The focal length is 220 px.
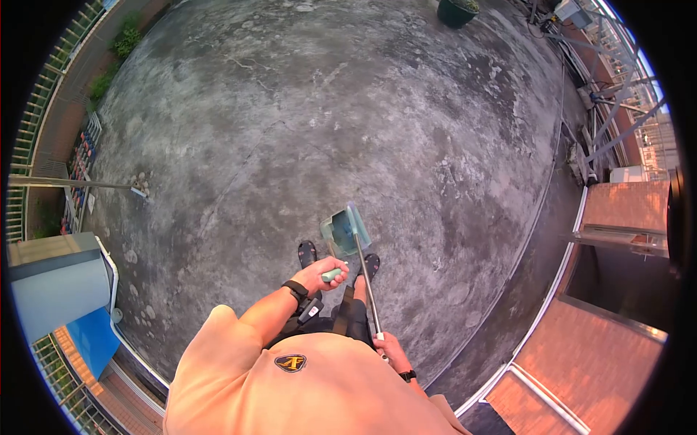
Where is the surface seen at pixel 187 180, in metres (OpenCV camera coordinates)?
(-0.979, -0.254, 1.120)

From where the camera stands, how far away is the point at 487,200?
1.267 m

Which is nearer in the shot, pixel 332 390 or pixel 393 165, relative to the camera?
pixel 332 390

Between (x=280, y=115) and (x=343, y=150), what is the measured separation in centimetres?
43.5

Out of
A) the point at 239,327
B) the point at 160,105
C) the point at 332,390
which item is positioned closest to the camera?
the point at 332,390

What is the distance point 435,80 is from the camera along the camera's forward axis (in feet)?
3.894

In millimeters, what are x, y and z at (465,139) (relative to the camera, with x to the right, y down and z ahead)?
(793, -541, 1235)

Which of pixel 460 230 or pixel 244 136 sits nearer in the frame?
pixel 244 136

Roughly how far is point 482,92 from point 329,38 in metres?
1.154

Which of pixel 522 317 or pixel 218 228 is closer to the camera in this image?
pixel 218 228

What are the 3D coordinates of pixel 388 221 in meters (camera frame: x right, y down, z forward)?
(0.249, 0.000, 1.254)

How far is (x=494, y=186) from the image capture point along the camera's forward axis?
1.262 meters

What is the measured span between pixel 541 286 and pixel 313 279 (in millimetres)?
2070

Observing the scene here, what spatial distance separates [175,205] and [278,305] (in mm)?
1227

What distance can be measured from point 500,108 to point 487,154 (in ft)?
1.457

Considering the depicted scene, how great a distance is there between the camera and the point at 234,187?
117.7cm

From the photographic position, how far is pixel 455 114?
1227 mm

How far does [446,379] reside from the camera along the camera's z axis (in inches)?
54.23

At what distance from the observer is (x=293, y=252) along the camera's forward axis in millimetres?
1222

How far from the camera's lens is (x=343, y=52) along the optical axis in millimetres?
1145

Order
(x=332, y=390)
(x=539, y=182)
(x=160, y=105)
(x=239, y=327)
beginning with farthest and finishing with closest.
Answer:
1. (x=539, y=182)
2. (x=160, y=105)
3. (x=239, y=327)
4. (x=332, y=390)

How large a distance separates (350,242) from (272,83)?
108.8cm

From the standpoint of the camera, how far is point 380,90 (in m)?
1.191
